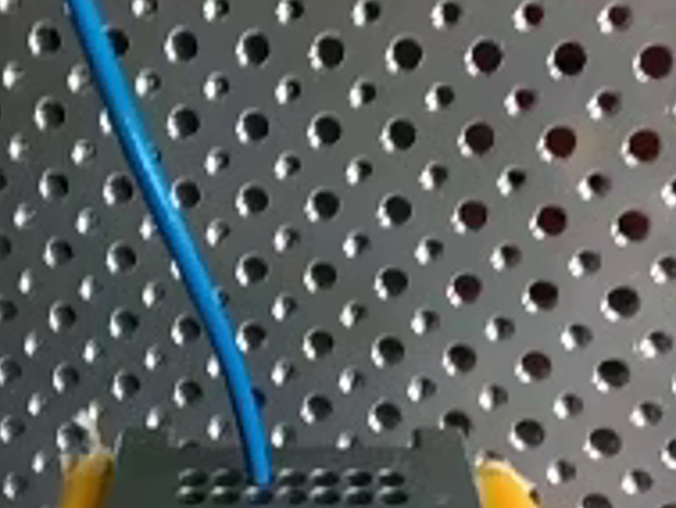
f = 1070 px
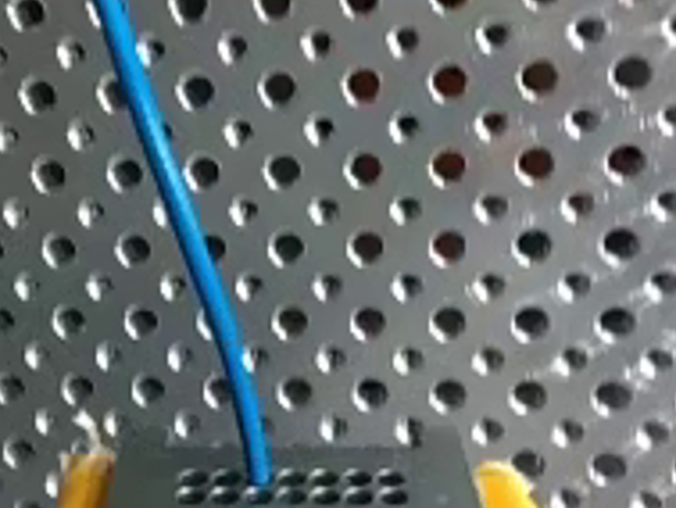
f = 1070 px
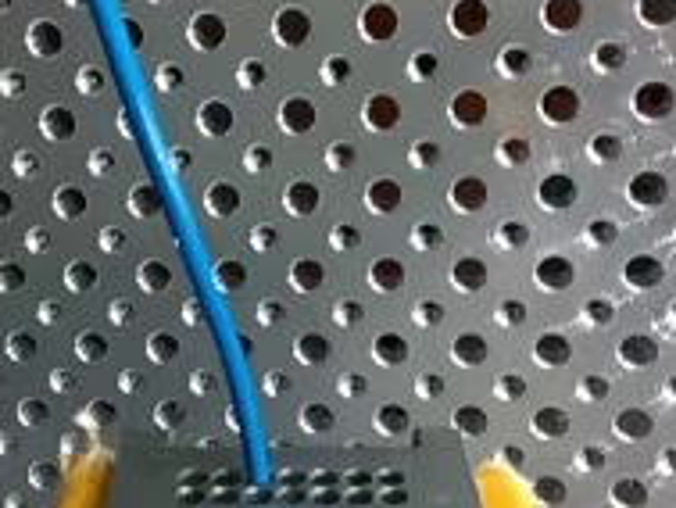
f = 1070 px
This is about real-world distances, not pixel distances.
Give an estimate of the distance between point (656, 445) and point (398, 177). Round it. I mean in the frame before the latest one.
Looks like 10 centimetres.
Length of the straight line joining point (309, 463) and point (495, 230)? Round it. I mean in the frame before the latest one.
Around 15 centimetres, point to point.
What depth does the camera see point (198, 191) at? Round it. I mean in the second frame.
It's roughly 27 centimetres from the lens.
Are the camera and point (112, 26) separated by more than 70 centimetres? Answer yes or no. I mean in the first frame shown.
No
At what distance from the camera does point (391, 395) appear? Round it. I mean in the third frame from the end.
It's 31 centimetres away.
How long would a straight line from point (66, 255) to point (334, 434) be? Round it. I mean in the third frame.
It's about 9 centimetres.
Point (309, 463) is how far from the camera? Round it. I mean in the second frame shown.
Around 12 centimetres.
